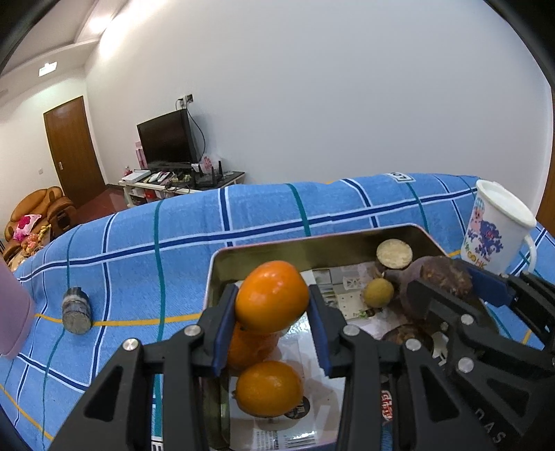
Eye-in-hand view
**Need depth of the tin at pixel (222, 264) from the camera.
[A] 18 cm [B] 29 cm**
A

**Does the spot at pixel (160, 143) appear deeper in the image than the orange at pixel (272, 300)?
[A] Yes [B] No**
A

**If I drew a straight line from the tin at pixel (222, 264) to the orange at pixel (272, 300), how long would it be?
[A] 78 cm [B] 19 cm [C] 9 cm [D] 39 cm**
C

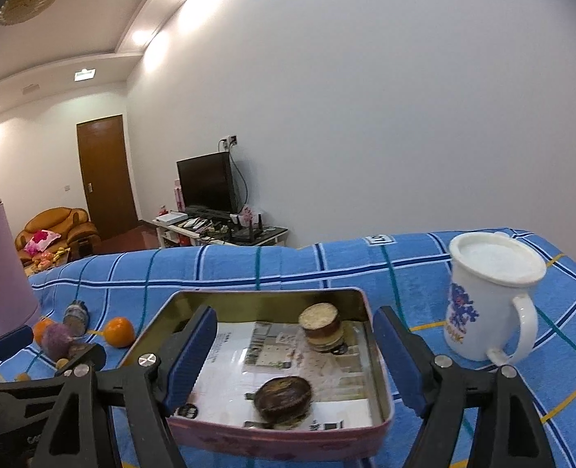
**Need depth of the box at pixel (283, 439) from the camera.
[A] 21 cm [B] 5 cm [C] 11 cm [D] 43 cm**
C

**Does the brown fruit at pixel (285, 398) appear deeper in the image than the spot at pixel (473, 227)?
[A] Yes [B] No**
B

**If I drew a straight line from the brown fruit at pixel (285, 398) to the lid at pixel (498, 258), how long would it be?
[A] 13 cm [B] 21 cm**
B

